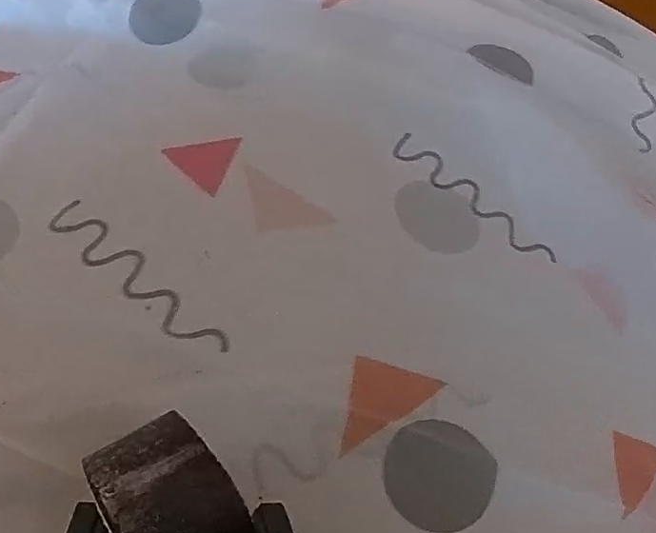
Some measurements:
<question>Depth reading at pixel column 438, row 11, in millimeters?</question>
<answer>It's 225 mm away.</answer>
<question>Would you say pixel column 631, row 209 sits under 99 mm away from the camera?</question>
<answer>no</answer>
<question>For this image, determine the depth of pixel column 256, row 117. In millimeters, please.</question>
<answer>Depth: 206 mm.</answer>
